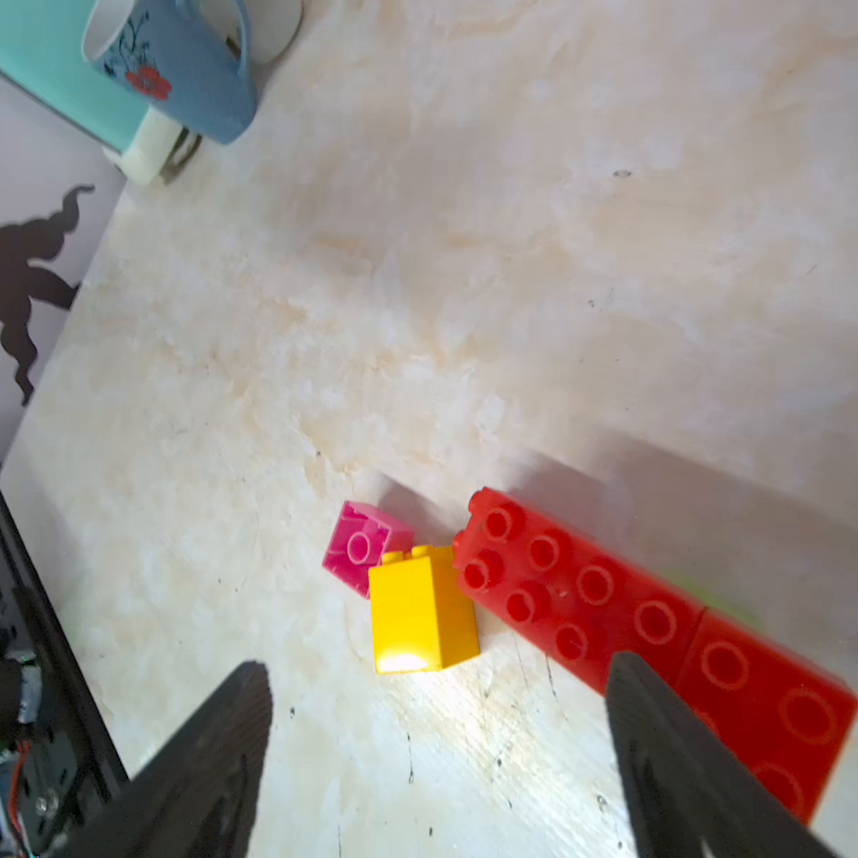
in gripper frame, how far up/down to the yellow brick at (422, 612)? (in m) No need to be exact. You'd move 0.06 m down.
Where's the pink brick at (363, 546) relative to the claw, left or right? Should be left.
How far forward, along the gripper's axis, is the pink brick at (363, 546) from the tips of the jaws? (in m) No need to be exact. Around 0.12 m forward.
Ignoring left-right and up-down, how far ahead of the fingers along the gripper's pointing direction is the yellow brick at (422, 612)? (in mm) The yellow brick at (422, 612): 74 mm.
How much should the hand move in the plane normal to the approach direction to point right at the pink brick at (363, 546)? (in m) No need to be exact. Move 0.04 m left and 0.07 m down.
